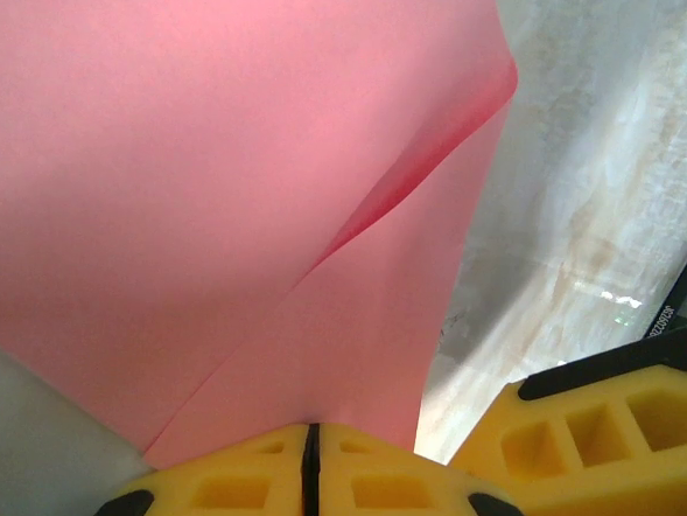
- How should the jaws travel relative to themselves to get to the pink paper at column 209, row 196 in centimetres?
= 1.4 left, then 5.4 up, then 0.9 back
